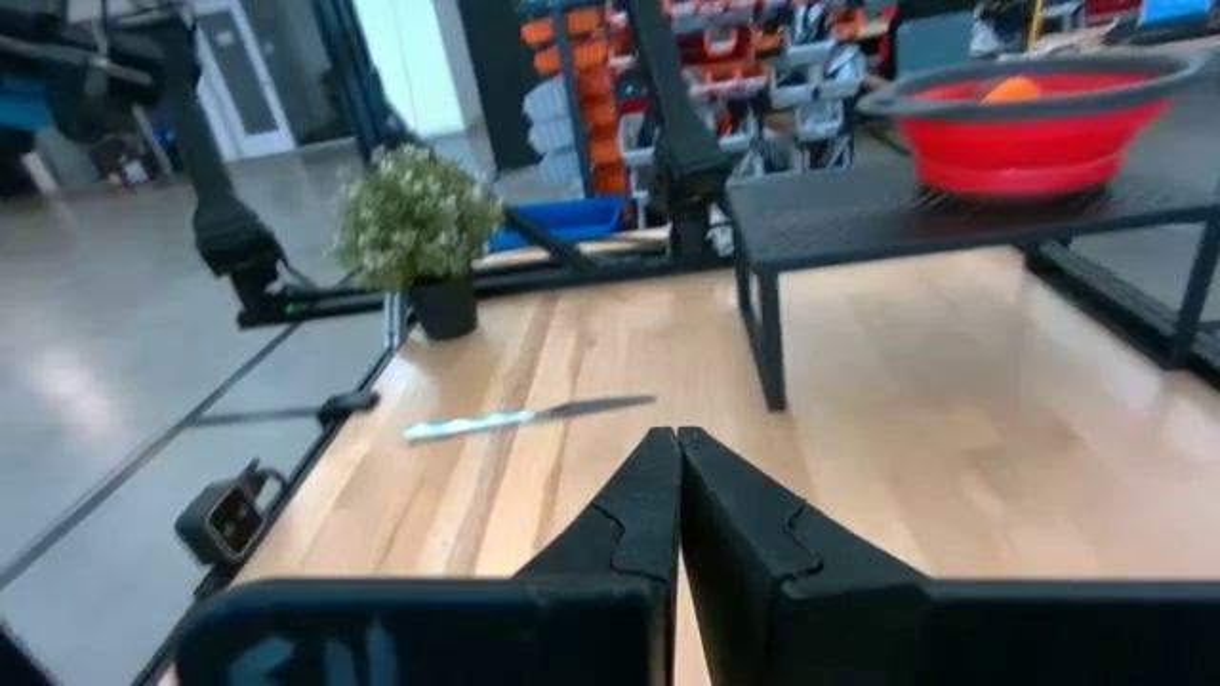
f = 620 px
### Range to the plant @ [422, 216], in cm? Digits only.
62.3

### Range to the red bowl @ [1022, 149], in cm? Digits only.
42.2

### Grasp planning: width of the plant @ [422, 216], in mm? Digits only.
147

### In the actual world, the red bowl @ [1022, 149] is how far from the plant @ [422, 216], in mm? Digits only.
518

